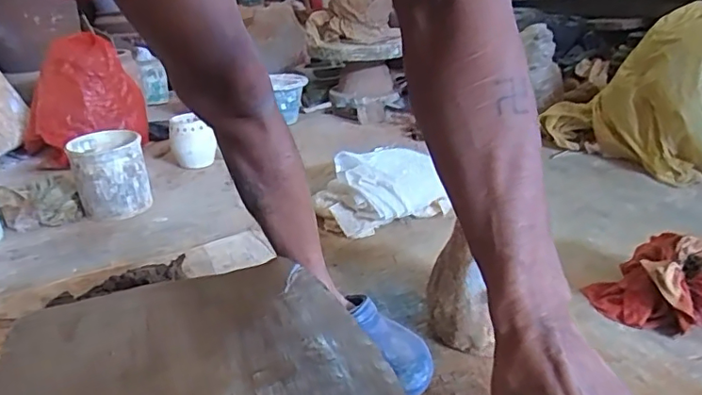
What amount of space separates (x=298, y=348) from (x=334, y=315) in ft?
0.232

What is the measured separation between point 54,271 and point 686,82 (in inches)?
64.42

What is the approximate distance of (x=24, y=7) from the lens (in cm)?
195.1

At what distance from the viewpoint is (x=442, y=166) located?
1.295 ft

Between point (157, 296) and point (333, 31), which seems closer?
point (157, 296)

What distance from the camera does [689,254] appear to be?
3.043ft

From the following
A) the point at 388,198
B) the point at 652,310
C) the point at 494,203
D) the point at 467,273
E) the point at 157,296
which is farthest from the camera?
the point at 388,198

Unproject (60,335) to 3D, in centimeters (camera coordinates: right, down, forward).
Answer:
(-30.8, 14.6, 55.1)

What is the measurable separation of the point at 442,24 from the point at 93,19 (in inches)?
102.39

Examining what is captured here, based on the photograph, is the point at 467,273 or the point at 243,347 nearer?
the point at 243,347

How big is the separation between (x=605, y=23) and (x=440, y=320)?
2.106 m

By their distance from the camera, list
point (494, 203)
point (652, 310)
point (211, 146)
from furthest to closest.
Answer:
point (211, 146), point (652, 310), point (494, 203)

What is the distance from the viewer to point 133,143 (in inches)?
52.76

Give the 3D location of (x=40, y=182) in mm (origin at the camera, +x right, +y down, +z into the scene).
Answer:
(-818, -39, 1382)

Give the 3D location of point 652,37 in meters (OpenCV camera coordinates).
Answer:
(0.854, -0.453, 1.587)

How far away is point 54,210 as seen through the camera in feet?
4.404

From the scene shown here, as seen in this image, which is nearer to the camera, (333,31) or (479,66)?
(479,66)

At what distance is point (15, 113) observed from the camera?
173.8 centimetres

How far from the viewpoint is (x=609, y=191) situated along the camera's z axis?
1421 mm

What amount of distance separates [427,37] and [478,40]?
3.5cm

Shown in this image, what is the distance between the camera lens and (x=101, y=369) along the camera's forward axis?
19.59 inches

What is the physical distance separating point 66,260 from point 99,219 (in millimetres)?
166

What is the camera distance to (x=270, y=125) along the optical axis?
675 mm
